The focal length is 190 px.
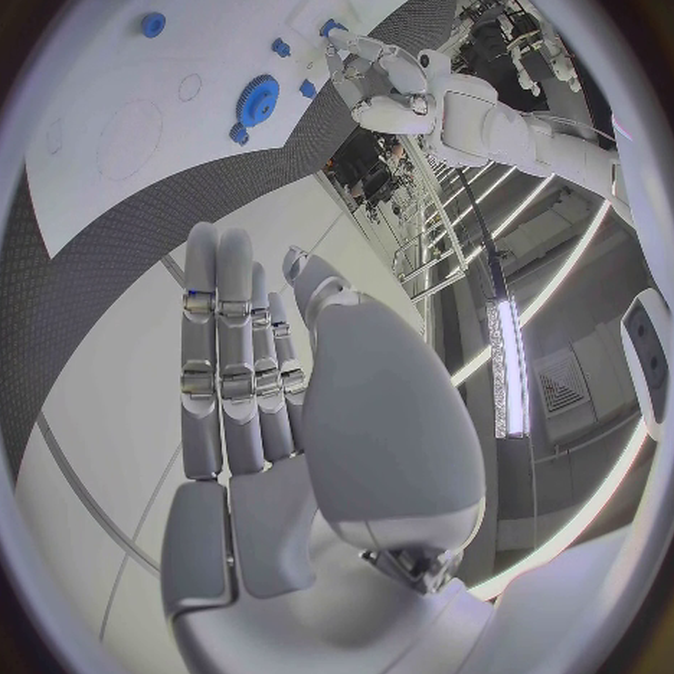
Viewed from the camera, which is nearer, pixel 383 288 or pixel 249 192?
pixel 249 192

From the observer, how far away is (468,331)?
8.551 feet

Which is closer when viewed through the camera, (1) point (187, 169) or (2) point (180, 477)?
(1) point (187, 169)

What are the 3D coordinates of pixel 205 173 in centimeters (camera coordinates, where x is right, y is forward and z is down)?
(-18.7, 20.1, -18.9)

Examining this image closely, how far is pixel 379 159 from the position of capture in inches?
59.62

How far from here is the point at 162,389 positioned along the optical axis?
0.696m

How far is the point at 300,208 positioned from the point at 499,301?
120.9 centimetres

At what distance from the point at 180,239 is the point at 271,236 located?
0.931 m

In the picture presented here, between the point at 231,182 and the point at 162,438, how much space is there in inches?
39.95

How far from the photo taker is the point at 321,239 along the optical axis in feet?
4.292

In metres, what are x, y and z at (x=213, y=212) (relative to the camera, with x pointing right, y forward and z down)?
(-0.232, 0.294, -0.190)

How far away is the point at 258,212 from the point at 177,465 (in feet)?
4.137

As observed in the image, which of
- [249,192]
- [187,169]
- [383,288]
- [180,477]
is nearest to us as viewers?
[187,169]

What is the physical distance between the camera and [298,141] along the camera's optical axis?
0.353 m

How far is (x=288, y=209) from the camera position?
3.776 ft

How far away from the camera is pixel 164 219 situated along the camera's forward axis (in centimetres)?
18.5

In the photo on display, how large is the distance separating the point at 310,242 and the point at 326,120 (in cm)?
92.7

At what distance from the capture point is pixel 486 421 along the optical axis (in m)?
1.930

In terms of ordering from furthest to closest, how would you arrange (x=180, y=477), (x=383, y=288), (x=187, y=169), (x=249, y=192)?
(x=383, y=288) → (x=180, y=477) → (x=249, y=192) → (x=187, y=169)

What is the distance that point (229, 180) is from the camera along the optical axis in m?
0.266

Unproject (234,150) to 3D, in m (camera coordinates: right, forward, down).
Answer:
(-0.150, 0.211, -0.221)

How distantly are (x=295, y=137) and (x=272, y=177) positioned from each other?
0.111 meters
